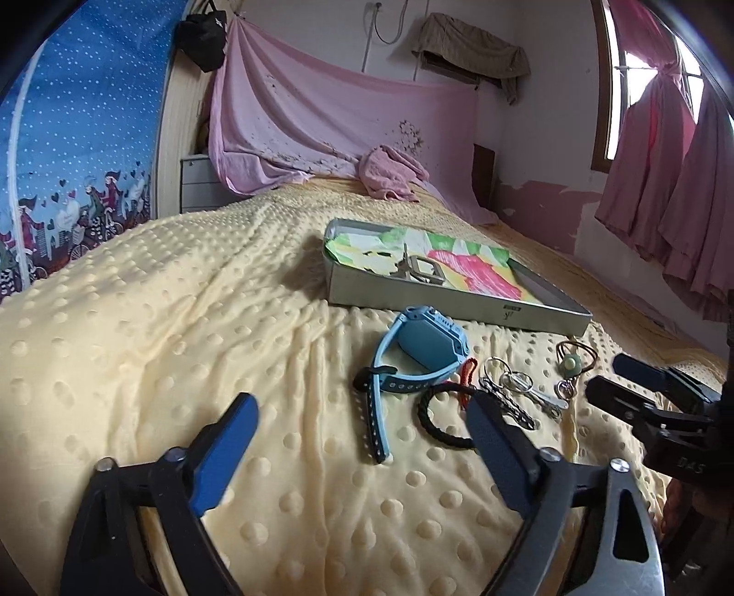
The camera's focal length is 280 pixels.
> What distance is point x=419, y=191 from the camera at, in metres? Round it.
1.26 metres
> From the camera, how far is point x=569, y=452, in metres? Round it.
0.14 metres
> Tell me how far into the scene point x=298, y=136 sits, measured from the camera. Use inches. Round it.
49 inches
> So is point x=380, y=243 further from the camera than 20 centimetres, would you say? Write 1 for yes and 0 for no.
1
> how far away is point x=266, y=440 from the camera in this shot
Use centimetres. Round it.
12 centimetres
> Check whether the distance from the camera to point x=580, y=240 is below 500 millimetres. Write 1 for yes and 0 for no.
0
